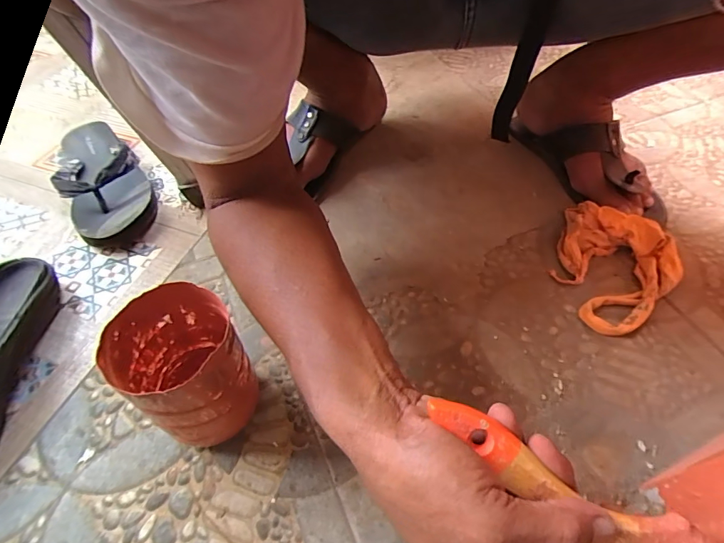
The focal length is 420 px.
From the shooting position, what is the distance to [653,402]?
1.279 feet

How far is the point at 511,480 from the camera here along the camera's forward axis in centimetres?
20.9

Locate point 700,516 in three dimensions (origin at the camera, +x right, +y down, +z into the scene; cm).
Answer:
(22.7, 16.4, 28.1)

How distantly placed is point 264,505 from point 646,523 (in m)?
0.261

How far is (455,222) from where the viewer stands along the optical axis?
52.9 cm

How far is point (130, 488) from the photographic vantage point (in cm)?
34.1

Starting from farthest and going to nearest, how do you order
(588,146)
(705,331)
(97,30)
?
(588,146), (705,331), (97,30)

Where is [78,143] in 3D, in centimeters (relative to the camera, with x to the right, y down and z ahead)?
(-40.1, -18.1, 59.0)

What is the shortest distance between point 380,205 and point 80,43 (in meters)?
0.350

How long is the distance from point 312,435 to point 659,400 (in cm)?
32.3

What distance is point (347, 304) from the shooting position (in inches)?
11.22

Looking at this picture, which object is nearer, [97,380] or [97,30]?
[97,30]

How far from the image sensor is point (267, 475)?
1.144 feet

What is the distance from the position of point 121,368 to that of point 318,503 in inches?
7.25

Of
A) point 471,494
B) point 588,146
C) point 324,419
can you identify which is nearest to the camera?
point 471,494

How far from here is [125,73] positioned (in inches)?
11.02

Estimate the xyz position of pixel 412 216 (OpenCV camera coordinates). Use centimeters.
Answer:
(6.6, -7.0, 53.8)

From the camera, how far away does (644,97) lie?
0.706 meters

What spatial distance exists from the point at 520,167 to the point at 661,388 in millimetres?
327

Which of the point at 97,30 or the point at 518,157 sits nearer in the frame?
the point at 97,30

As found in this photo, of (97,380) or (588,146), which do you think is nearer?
(97,380)

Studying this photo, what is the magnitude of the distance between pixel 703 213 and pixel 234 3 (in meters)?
0.606

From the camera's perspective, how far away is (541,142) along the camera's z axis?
59.8 centimetres
